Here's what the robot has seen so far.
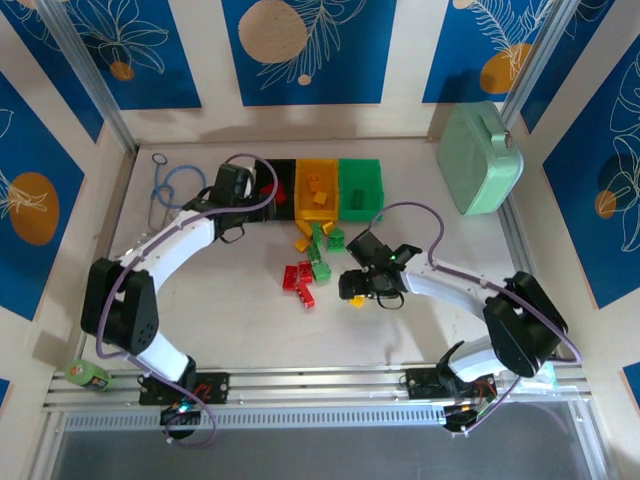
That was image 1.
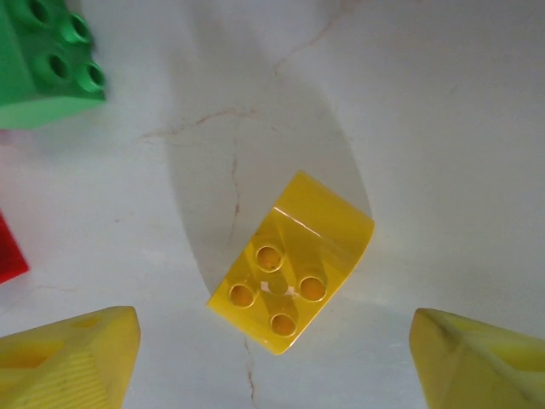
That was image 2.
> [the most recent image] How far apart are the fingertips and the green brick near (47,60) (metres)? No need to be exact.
0.10m.
